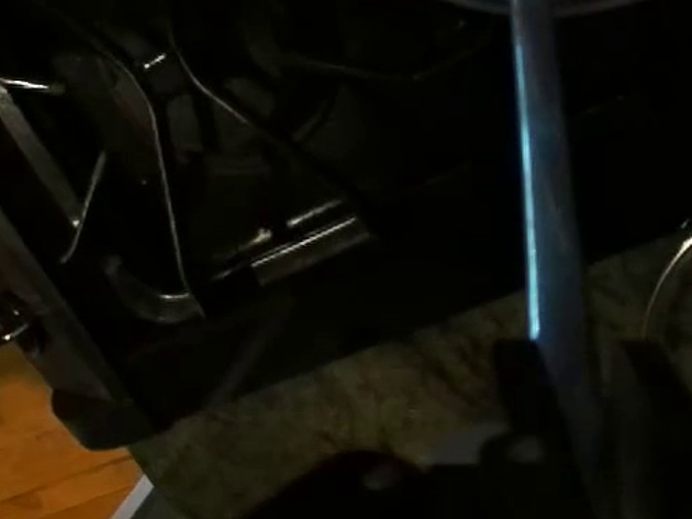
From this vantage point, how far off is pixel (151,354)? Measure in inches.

About 23.4 in.

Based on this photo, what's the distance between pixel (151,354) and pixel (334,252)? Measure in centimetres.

About 15.1 cm.

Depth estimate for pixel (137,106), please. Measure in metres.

About 0.486 m.

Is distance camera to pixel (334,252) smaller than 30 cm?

No.

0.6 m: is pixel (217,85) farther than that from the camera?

No.

